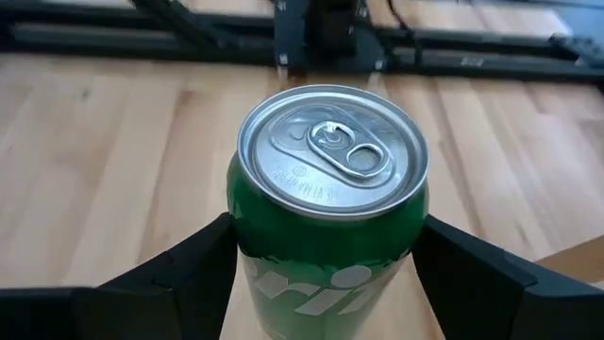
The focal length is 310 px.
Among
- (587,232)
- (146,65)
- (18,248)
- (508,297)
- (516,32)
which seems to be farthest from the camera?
(516,32)

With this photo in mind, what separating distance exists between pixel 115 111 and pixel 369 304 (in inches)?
11.86

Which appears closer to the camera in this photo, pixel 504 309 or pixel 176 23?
pixel 504 309

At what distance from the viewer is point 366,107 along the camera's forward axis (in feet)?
0.33

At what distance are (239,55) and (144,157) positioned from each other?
0.15 metres

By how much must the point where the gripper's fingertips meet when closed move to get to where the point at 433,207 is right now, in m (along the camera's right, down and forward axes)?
(0.111, 0.013, 0.166)

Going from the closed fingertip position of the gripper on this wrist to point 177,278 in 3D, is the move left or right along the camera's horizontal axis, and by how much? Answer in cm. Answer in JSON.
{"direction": "left", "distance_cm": 3.5}

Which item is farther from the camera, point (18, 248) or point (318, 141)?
point (18, 248)

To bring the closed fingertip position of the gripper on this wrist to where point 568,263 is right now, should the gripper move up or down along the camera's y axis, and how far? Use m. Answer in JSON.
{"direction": "down", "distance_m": 0.036}

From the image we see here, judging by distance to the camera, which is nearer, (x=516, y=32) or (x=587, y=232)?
(x=587, y=232)

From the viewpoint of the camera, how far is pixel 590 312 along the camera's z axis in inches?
1.82

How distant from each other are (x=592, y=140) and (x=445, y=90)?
17.1 centimetres

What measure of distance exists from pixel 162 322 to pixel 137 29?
38.9 cm

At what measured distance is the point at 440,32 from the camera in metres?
0.40

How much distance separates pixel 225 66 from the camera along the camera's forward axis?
1.152ft

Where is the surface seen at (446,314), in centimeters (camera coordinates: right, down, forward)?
(4.1, 3.9, 8.3)

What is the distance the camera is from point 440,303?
8.6 centimetres

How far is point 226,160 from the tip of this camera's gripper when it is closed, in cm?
19.1

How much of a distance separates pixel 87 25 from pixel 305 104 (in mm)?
379

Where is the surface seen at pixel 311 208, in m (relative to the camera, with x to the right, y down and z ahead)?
(0.003, 0.009, 0.074)

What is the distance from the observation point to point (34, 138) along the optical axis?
0.27 metres

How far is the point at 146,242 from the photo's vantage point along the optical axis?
0.23m

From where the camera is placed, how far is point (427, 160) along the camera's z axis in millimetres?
84

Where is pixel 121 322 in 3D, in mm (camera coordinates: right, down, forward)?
(-27, 23, 45)

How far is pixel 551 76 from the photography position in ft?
1.29

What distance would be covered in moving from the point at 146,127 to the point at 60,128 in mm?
76

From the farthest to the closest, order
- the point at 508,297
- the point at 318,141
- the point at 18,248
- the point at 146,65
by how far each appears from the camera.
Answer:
the point at 146,65, the point at 18,248, the point at 318,141, the point at 508,297
